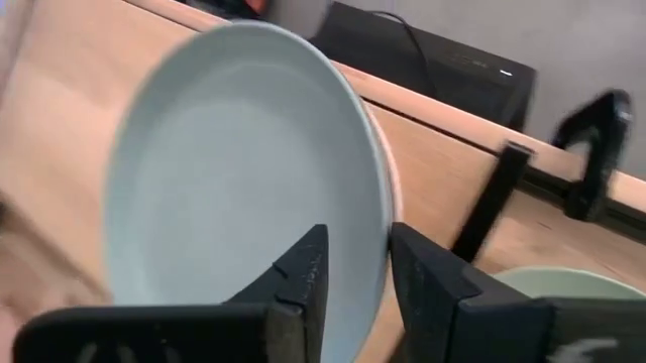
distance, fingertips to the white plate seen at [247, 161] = 9 cm
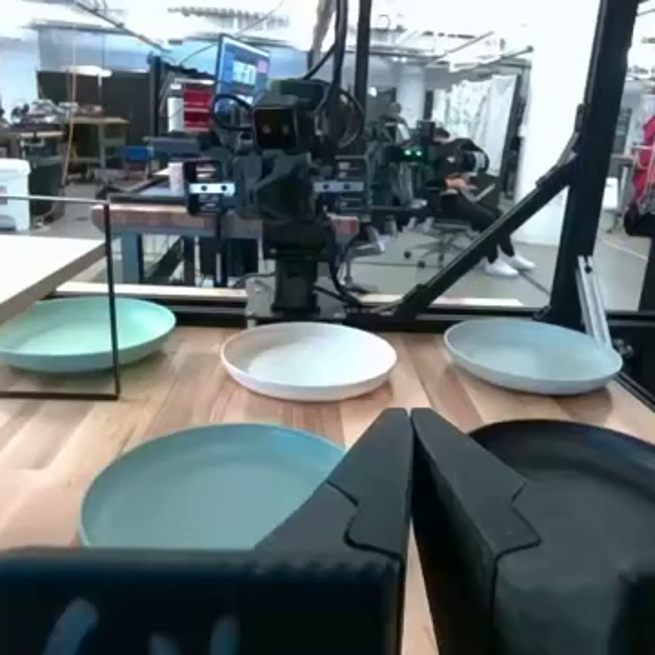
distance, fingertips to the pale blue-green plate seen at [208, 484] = 35 cm
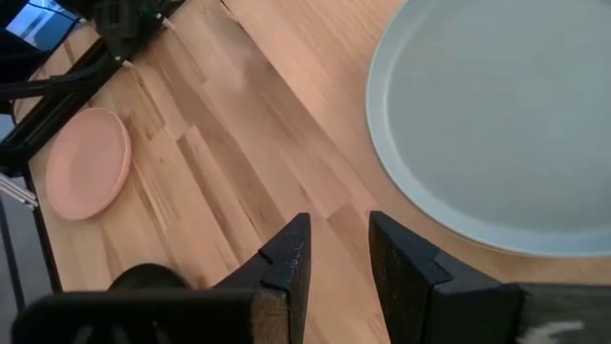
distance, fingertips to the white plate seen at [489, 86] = 15 cm
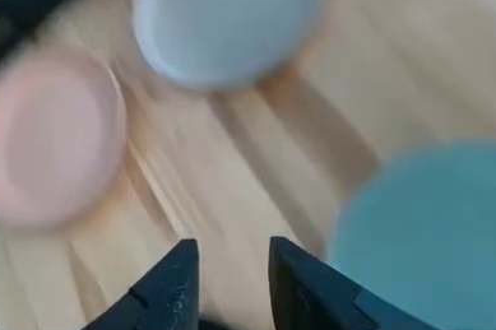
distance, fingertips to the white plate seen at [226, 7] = 36 cm
